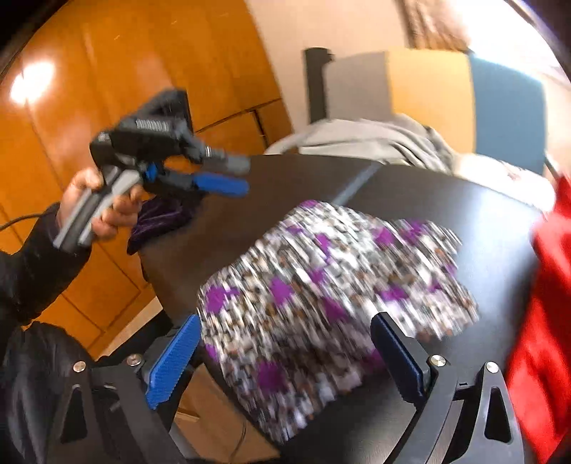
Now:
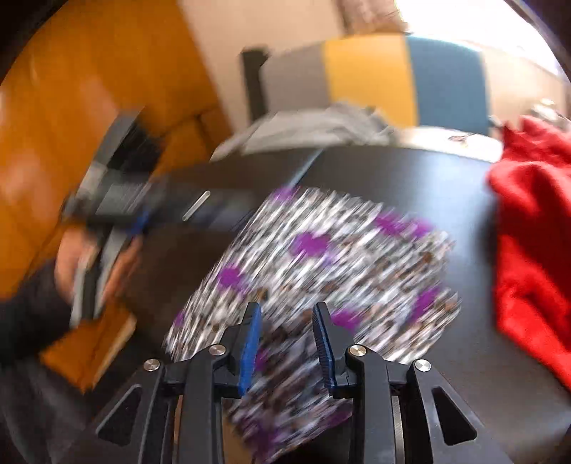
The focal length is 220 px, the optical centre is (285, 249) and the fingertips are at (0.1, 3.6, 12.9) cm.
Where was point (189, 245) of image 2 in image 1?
[223, 228]
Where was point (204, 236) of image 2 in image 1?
[240, 223]
